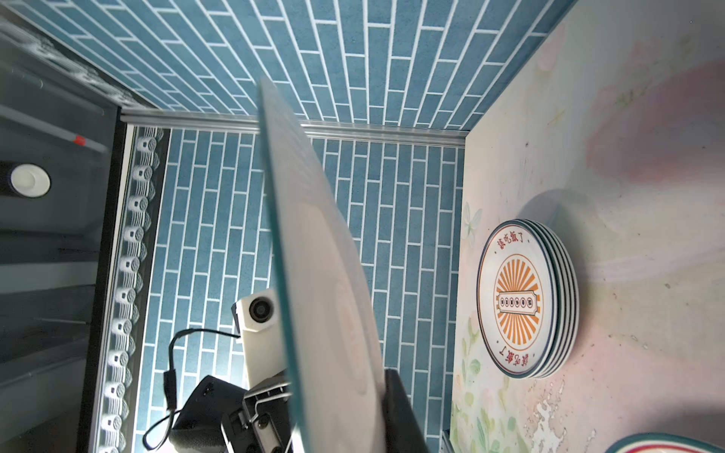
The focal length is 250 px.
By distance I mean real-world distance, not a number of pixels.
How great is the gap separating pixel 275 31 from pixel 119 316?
0.792 m

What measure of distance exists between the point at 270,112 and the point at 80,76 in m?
0.860

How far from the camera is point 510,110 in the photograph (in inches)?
17.22

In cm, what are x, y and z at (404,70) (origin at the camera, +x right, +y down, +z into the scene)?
(7.0, -29.6, 48.2)

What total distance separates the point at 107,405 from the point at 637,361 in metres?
1.089

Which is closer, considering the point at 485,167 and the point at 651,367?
the point at 651,367

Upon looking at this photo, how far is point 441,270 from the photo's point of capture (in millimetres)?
692

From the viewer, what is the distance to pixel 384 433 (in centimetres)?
7.1

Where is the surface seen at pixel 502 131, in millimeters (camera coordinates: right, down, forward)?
(242, -178, 460)

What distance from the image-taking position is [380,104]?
23.45 inches

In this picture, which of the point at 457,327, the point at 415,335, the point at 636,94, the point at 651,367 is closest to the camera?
the point at 651,367

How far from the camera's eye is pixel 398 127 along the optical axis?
69.5cm

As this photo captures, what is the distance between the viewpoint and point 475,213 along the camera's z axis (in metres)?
0.552

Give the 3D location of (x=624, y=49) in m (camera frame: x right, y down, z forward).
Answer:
(0.236, -0.163, 0.235)

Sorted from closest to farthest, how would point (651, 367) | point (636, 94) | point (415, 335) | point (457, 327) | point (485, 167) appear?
point (651, 367), point (636, 94), point (485, 167), point (457, 327), point (415, 335)

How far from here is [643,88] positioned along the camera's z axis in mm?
215

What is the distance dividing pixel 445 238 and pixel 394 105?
34.3 centimetres

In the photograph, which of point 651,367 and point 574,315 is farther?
point 574,315

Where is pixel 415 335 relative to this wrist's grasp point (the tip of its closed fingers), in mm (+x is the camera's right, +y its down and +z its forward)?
(128, 196, 588)

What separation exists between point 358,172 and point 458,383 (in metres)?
0.554

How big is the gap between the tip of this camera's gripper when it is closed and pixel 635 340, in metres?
0.247

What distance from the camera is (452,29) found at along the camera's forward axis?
0.389 meters

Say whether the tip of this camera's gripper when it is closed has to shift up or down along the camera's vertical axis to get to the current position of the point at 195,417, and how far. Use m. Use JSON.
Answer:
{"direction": "down", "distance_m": 0.097}

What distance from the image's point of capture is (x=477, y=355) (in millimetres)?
499

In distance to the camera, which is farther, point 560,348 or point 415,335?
point 415,335

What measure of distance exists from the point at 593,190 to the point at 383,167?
0.511 metres

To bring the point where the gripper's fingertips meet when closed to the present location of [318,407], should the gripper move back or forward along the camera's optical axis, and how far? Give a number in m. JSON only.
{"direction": "back", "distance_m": 0.043}
